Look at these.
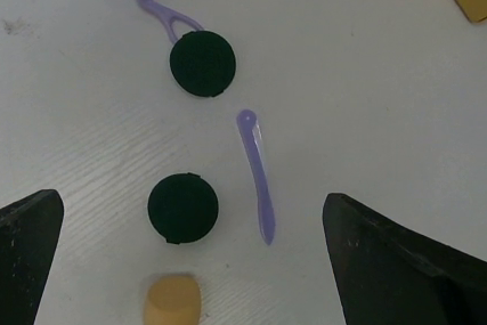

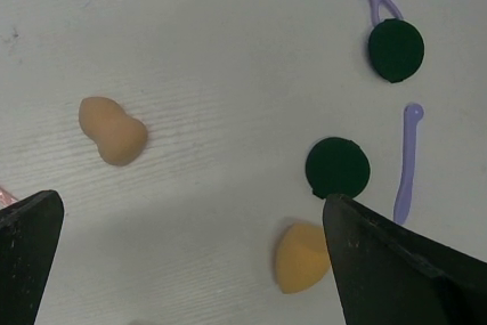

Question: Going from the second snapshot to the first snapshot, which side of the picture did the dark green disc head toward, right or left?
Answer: Left.

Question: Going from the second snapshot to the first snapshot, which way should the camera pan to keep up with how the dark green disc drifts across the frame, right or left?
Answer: Left.

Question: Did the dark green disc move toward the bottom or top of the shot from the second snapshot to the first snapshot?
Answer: Bottom.

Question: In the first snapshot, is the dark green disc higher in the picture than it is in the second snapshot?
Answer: No.

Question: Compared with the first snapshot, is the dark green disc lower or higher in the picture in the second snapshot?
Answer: Higher.

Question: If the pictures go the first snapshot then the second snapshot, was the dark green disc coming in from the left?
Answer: Yes.

